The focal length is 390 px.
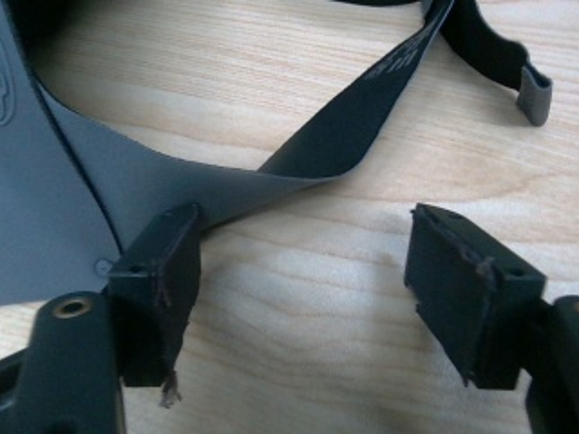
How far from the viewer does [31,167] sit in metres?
0.110

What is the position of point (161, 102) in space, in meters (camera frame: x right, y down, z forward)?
(-0.047, -0.042, 0.141)

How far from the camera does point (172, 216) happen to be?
92 mm

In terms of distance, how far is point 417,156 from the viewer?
0.454ft

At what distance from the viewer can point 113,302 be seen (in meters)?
0.068

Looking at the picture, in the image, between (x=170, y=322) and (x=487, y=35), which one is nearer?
(x=170, y=322)

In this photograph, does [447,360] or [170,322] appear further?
[447,360]

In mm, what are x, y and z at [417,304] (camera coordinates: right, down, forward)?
(37, 26, 117)

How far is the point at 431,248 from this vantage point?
8.8 centimetres

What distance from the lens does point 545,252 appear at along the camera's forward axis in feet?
0.411

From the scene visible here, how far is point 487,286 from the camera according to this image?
7.0 cm

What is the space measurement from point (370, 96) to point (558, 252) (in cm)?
7.7

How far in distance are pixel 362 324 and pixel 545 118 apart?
9.7 cm

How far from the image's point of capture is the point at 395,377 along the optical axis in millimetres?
111

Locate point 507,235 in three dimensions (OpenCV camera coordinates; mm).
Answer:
(68, 6, 128)

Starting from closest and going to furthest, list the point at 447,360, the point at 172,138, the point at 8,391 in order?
the point at 8,391 < the point at 447,360 < the point at 172,138

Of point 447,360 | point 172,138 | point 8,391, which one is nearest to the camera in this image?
point 8,391

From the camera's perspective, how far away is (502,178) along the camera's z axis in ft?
0.445

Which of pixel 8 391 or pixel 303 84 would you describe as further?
pixel 303 84

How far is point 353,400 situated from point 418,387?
0.060 feet

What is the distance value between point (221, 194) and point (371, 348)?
61 millimetres

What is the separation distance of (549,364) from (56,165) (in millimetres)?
123
